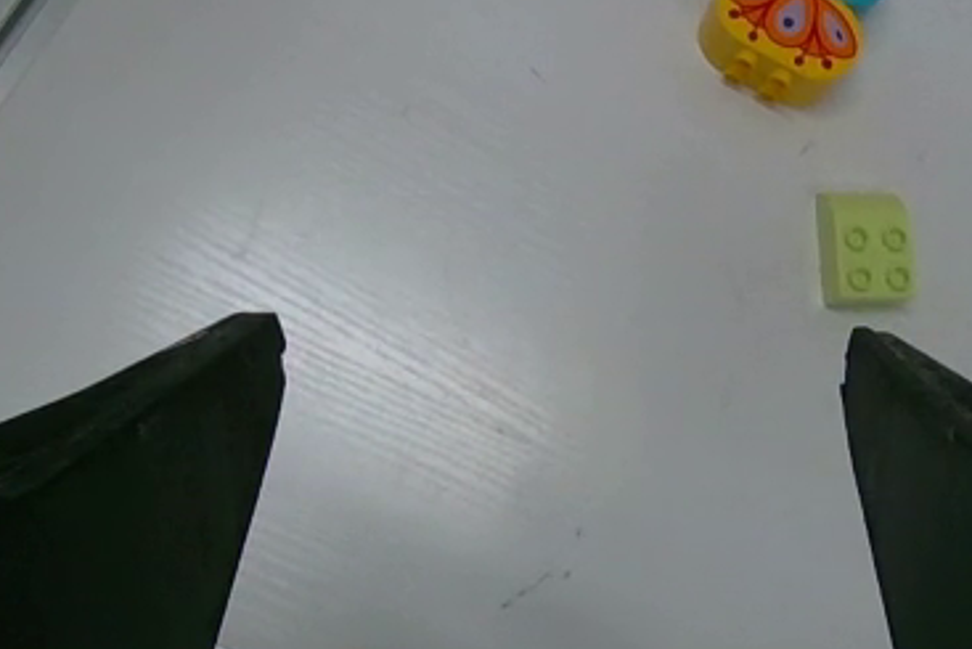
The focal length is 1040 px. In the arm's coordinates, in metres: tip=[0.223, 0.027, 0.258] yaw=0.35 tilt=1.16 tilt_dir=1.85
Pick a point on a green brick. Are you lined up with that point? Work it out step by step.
Green brick: at (867, 255)
Spot straight below the gripper: (472, 456)
Offset right in the picture ≈ 0.150 m
Offset up in the picture ≈ 0.079 m
Picture right, in the arm's axes = (cos(yaw), sin(yaw)) = (cos(0.35), sin(0.35)) = (0.939, 0.343)
Picture up, in the arm's axes = (-sin(yaw), cos(yaw)) = (-0.343, 0.939)
Move = offset right × picture right + offset up × picture up = 0.150 × (0.939, 0.343) + 0.079 × (-0.343, 0.939) = (0.114, 0.126) m
Target = tip + move = (0.223, 0.027) + (0.114, 0.126) = (0.337, 0.153) m
Length of the move = √(0.114² + 0.126²) = 0.170 m
Lined up (within 0.02 m)? 0.170 ≥ 0.02, so no
